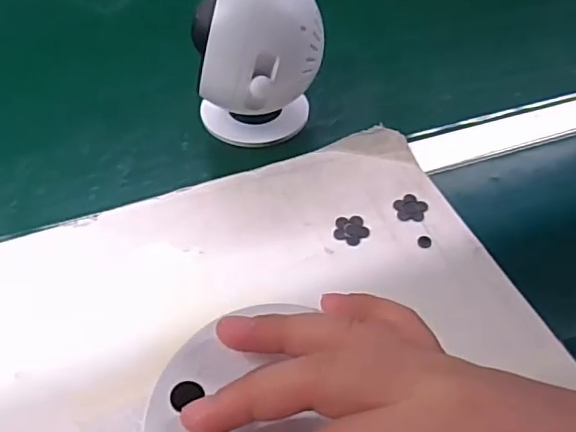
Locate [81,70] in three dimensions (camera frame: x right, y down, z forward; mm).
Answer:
(-259, -184, 779)

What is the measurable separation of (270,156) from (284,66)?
3.13 inches

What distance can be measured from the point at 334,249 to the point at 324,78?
21.2 cm

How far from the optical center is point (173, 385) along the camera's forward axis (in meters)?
0.188

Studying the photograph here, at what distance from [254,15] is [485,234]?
0.230 metres

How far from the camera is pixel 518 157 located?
48.4cm

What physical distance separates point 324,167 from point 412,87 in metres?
0.153

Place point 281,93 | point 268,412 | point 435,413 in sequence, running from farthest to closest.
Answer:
point 281,93 → point 268,412 → point 435,413

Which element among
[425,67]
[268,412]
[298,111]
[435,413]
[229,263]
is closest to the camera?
[435,413]

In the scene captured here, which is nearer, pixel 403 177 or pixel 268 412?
pixel 268 412

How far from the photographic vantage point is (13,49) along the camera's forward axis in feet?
2.465

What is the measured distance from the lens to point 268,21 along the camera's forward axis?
0.418 m

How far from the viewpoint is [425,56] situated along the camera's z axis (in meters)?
0.609

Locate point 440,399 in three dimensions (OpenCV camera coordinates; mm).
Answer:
(43, 52, 155)

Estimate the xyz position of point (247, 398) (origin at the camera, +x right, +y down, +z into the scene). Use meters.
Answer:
(-0.012, 0.055, 0.172)

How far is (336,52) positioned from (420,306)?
0.318m

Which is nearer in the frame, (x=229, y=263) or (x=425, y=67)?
(x=229, y=263)

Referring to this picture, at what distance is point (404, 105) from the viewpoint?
1.737 ft

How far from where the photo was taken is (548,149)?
0.494m

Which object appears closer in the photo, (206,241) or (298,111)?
(206,241)

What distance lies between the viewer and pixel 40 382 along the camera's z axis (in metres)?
0.352

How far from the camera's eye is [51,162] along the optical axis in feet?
1.623
